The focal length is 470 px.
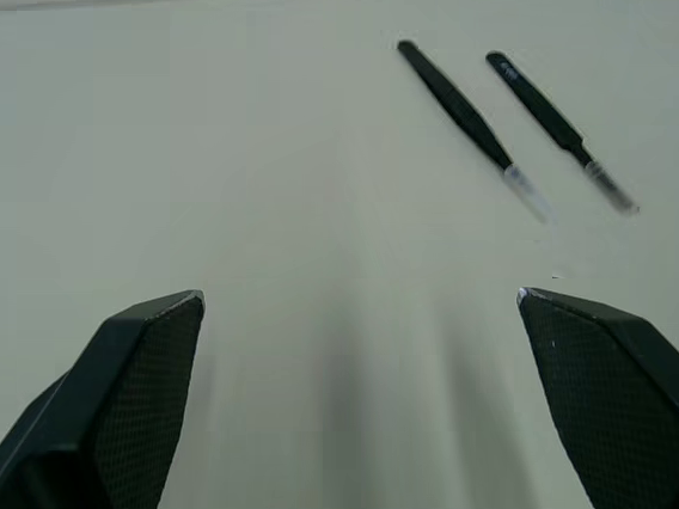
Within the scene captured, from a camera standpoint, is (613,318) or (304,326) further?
(304,326)

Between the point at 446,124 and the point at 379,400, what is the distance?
0.13 metres

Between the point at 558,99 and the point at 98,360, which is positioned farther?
the point at 558,99

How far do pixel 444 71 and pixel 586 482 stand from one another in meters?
0.21

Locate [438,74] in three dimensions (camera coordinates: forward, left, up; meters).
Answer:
(0.232, -0.048, 0.088)

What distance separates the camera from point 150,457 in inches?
2.77

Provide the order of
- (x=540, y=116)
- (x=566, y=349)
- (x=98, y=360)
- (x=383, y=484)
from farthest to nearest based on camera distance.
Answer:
(x=540, y=116)
(x=383, y=484)
(x=566, y=349)
(x=98, y=360)

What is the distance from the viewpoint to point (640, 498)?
0.07 m

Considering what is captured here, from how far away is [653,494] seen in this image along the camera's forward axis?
2.50 inches

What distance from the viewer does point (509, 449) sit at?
0.13m

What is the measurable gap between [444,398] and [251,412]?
5.6 centimetres

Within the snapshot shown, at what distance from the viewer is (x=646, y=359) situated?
0.219 ft

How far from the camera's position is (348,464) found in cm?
12.7

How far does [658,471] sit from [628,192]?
152mm

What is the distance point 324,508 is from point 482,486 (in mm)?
42

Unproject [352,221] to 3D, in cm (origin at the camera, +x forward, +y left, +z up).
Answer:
(18.2, -0.5, 1.3)

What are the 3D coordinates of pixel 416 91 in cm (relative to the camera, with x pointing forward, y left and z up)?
(23.2, -3.8, 8.0)

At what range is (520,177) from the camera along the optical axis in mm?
194

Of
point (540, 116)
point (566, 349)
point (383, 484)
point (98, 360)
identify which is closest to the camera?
point (98, 360)

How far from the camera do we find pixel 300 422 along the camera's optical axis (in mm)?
133

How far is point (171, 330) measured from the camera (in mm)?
81

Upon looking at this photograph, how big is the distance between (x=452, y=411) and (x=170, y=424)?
8.5cm

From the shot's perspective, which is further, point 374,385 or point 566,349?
point 374,385
